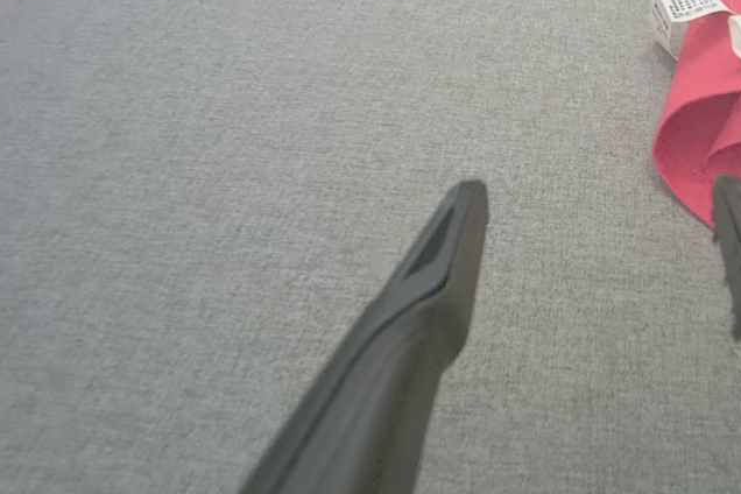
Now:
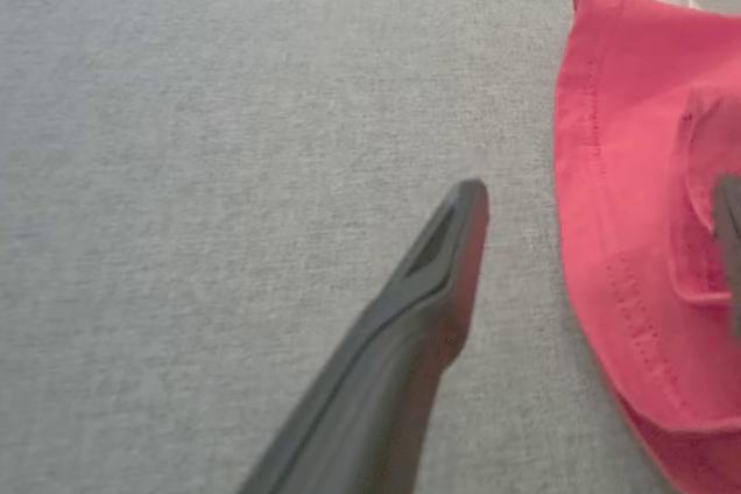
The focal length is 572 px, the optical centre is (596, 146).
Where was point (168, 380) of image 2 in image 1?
[490, 234]
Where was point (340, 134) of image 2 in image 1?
[594, 91]
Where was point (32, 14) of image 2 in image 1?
out of view
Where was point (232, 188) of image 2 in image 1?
[520, 117]
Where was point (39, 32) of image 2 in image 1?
out of view
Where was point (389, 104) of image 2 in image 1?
[627, 75]
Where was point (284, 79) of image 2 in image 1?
[548, 47]
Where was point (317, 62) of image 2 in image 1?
[571, 37]
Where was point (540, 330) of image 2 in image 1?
out of view
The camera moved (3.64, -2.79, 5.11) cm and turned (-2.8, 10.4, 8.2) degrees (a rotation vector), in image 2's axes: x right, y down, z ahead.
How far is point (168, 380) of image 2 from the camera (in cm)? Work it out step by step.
Match in image 1: (490, 234)
Lens distortion: too large to triangulate
Estimated depth ≈ 13.2 cm
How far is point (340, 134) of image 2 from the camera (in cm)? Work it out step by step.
Match in image 1: (594, 91)
Lens distortion: small
Without the rotation = (594, 91) rotated by (2.8, -10.4, -8.2) degrees = (479, 70)
Parallax in x = 479 − 340 = 139 px
Pixels from centre = 479 − 596 = -117 px
Depth = (focal length × move right − pixels from centre × move ahead) ÷ parallax = (572 × 3.64 − (-117) × 5.11) ÷ 139 = (2082.08 − (-597.87)) ÷ 139 = 2679.95 ÷ 139 = 19.3 cm
